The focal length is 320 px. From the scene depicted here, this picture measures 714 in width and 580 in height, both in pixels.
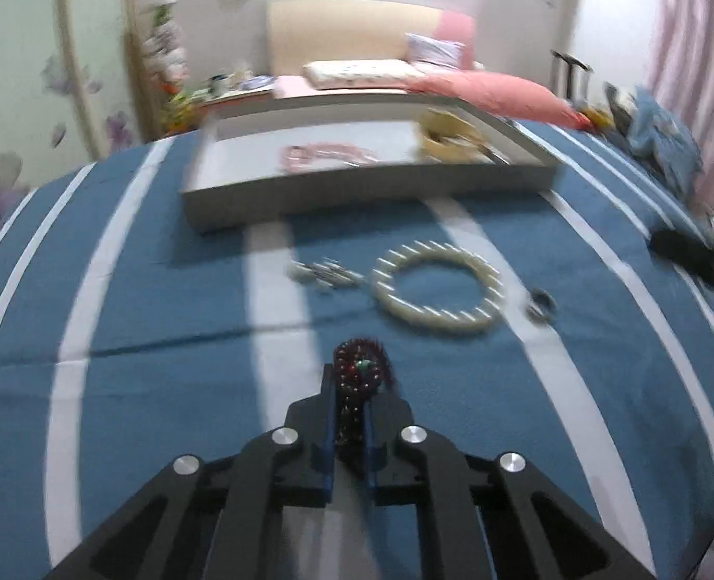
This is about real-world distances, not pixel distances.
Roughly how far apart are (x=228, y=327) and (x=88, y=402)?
0.296 ft

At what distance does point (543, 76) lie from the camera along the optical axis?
209.6 cm

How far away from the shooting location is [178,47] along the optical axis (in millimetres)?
1267

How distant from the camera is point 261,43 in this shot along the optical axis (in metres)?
1.53

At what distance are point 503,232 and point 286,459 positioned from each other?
20.6 cm

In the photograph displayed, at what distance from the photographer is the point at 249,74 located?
1599 millimetres

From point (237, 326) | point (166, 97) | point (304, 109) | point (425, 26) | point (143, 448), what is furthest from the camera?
point (425, 26)

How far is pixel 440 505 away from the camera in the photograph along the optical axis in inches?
2.09

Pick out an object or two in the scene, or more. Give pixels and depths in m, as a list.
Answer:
- blue striped cloth (167, 321): 0.151 m

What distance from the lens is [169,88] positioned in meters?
1.40

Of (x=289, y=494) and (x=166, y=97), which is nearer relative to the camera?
(x=289, y=494)

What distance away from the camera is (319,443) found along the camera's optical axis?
0.251ft

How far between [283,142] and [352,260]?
0.20m

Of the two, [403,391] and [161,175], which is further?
[161,175]

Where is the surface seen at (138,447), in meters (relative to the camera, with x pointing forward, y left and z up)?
(0.104, 0.096, -0.069)

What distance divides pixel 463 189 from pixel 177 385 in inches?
9.25

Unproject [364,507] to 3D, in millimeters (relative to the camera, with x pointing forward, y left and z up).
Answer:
(100, -3, -81)

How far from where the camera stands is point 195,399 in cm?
12.4
